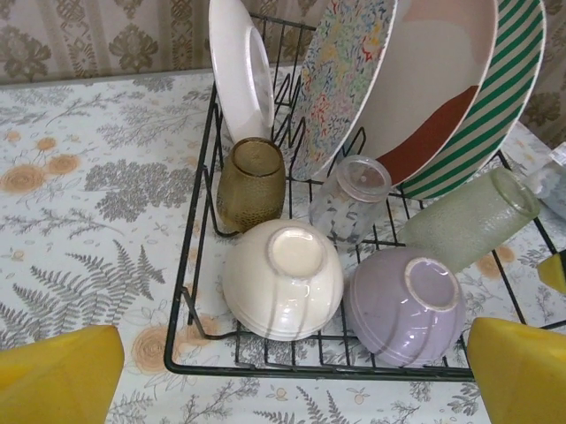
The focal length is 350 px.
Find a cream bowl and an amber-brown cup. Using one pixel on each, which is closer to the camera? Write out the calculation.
Cream bowl: pixel (281, 280), depth ≈ 27.3 cm
Amber-brown cup: pixel (250, 198), depth ≈ 31.5 cm
Depths: 27.3 < 31.5
Answer: cream bowl
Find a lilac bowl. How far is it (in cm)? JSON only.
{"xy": [403, 299], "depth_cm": 28.5}
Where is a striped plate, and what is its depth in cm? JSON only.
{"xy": [496, 110], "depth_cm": 31.5}
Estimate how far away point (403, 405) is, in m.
0.320
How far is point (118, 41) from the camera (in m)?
0.489
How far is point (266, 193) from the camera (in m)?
0.316
